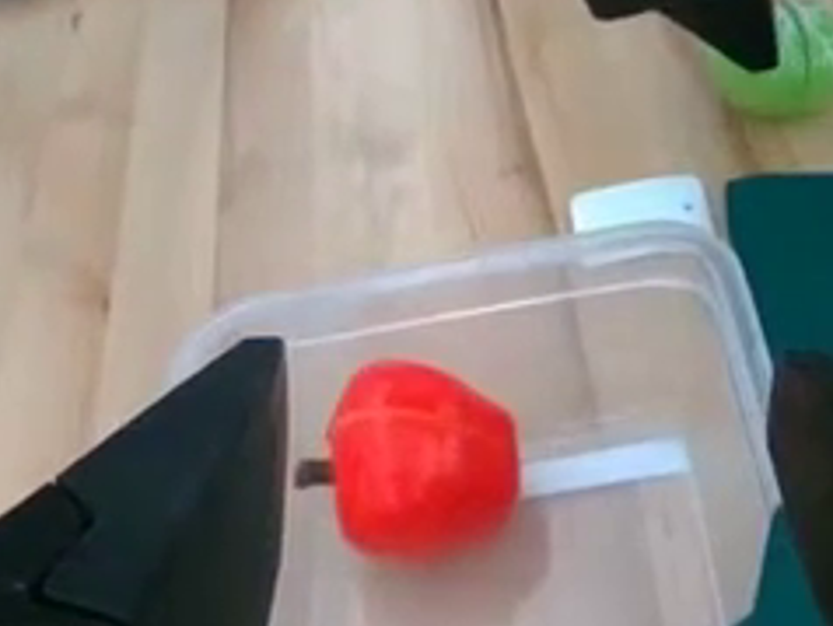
> Could you tell me the width of the red tomato? (in cm) Round it.
5 cm
> How far back from the lens is the red tomato? (in cm) Round it.
32 cm
